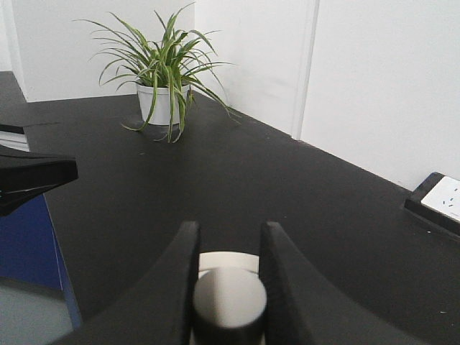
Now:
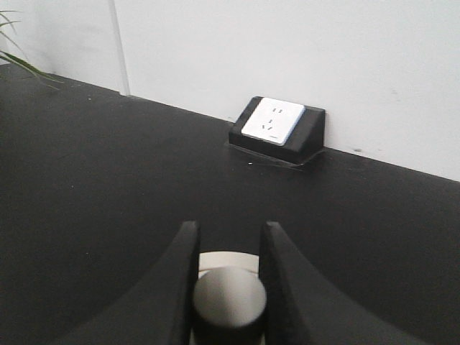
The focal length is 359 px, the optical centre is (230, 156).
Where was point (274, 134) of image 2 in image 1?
[455, 212]
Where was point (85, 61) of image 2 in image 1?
[264, 104]
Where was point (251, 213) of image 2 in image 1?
[440, 277]
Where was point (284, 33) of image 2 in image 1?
out of view
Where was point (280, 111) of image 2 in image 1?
out of view
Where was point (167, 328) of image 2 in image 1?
on the gripper
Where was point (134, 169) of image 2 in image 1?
[328, 213]
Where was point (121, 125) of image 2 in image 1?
[303, 169]
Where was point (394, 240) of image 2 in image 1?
out of view
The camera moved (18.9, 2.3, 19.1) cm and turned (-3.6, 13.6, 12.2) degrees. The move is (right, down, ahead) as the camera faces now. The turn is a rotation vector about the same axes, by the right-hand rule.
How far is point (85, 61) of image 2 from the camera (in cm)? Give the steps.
Match in image 1: (264, 104)
Lens distortion: small
With the camera's turn undone = (264, 104) rotated by (3.6, -13.6, -12.2) degrees = (164, 83)
Shift in x = 164 - 85 = 79 px
Pixels from centre = 164 - 230 = -66 px
Depth = (focal length * move right - pixels from centre * move ahead) / shift = (359 * 18.9 - (-66) * 19.1) / 79 = (6785.1 - (-1260.6)) / 79 = 8045.7 / 79 = 101.8 cm
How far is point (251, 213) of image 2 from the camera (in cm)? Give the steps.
Match in image 1: (440, 277)
Lens distortion: small
With the camera's turn undone = (440, 277) rotated by (3.6, -13.6, -12.2) degrees = (352, 208)
Shift in x = 352 - 251 = 101 px
Pixels from centre = 352 - 230 = 122 px
Depth = (focal length * move right - pixels from centre * move ahead) / shift = (359 * 18.9 - 122 * 19.1) / 101 = (6785.1 - 2330.2) / 101 = 4454.9 / 101 = 44.1 cm
